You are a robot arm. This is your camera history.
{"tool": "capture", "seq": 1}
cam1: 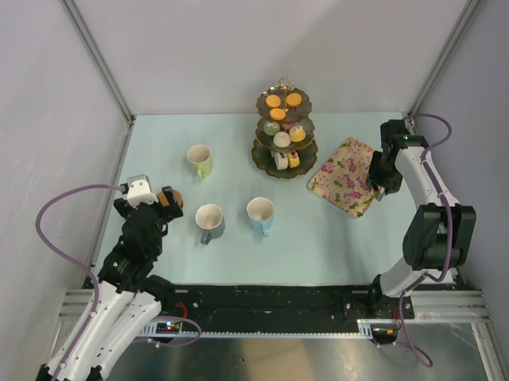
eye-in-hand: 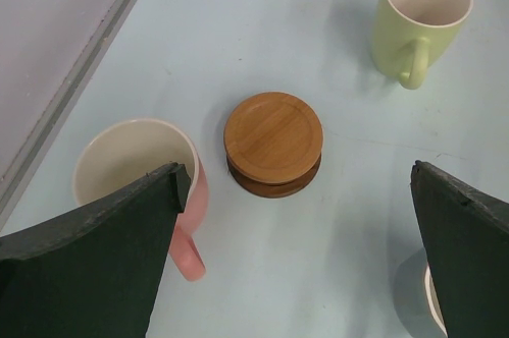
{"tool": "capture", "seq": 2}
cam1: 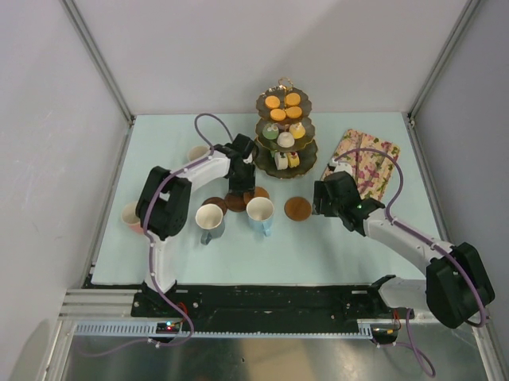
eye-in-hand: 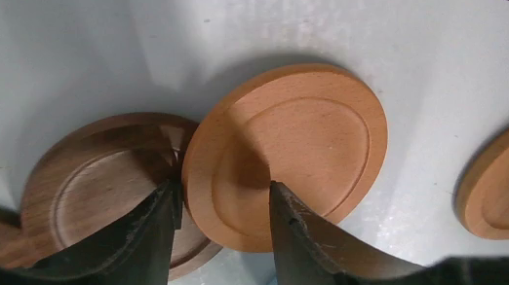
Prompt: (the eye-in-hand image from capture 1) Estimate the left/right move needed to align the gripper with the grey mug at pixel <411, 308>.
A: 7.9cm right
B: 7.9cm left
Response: A: 7.9cm right

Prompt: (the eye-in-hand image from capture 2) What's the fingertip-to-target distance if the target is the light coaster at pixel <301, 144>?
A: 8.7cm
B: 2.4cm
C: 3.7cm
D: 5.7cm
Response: C: 3.7cm

